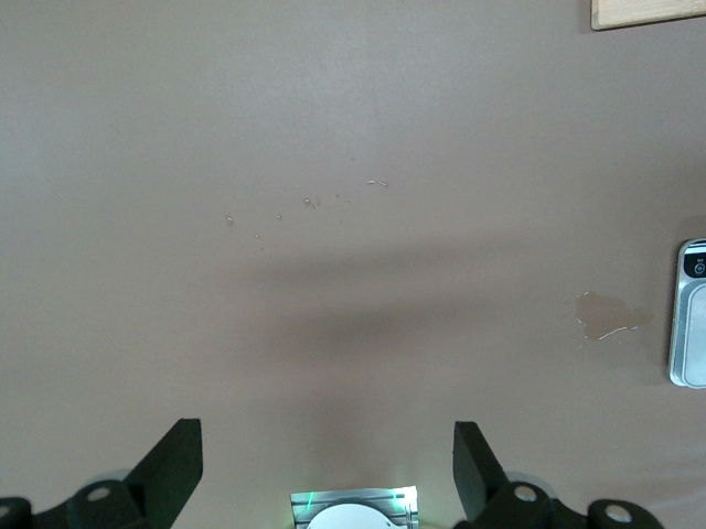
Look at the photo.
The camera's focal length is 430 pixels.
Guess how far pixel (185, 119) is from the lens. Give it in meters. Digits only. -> 0.515
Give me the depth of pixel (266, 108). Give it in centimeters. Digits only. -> 51.0
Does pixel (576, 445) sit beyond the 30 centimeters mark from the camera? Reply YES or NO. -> YES
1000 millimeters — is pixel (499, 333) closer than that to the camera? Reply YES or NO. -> YES
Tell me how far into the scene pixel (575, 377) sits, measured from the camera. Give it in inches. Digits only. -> 23.4
